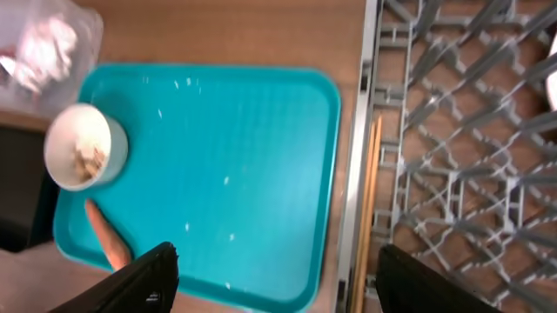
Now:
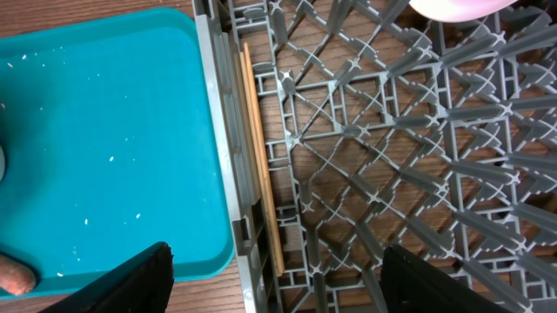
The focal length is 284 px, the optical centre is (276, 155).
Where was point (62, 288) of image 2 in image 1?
hidden
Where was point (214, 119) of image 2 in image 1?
[350, 182]
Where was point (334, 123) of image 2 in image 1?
[447, 212]
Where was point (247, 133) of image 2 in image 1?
[362, 198]
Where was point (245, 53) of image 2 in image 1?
[378, 125]
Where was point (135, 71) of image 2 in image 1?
[270, 113]
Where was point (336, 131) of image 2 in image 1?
[447, 221]
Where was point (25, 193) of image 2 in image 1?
[148, 185]
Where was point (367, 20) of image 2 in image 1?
[505, 124]
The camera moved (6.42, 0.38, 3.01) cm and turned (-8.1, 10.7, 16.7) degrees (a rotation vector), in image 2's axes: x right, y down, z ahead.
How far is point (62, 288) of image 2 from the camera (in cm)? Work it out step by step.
Same point in image 1: hidden, so can't triangulate
Depth by eye ≈ 34.2 cm
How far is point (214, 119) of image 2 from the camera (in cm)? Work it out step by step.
Same point in image 1: (350, 182)
Lens distortion: small
Without the rotation = (350, 182) rotated by (8.1, -10.7, -16.7) degrees = (295, 128)
Parallax in x = 295 - 214 = 81 px
Pixels from centre = 295 - 276 = 19 px
Depth = (focal length · move right - pixels from centre · move ahead) / parallax = (284 · 6.42 - 19 · 3.01) / 81 = (1823.28 - 57.19) / 81 = 1766.09 / 81 = 21.8 cm
